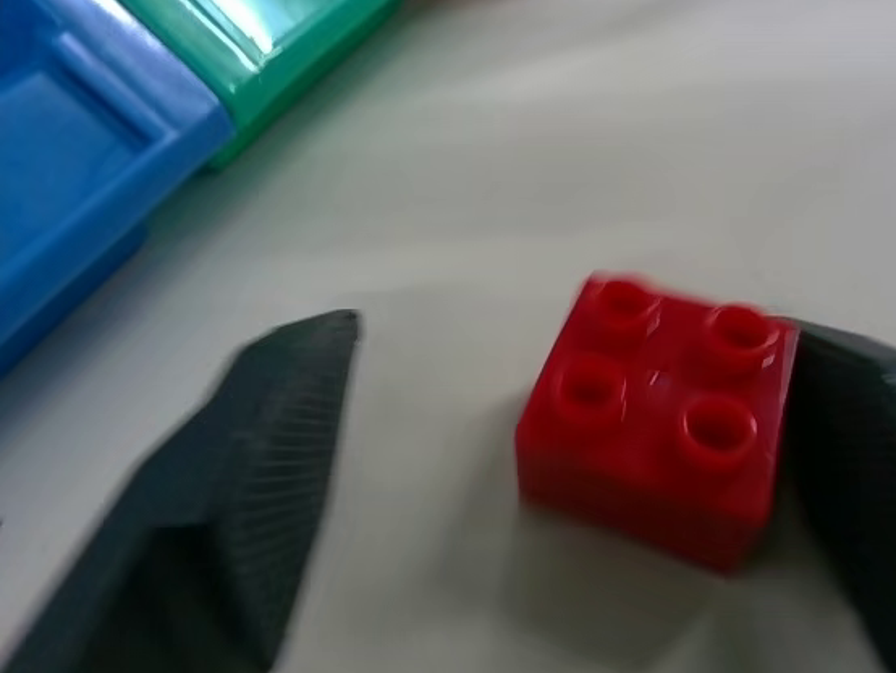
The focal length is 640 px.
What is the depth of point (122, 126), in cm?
11.5
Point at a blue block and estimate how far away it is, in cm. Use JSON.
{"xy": [109, 120], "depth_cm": 11.4}
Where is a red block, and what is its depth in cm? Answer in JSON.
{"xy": [652, 423], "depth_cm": 8.3}
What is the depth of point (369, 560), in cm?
8.9
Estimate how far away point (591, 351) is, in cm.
9.0
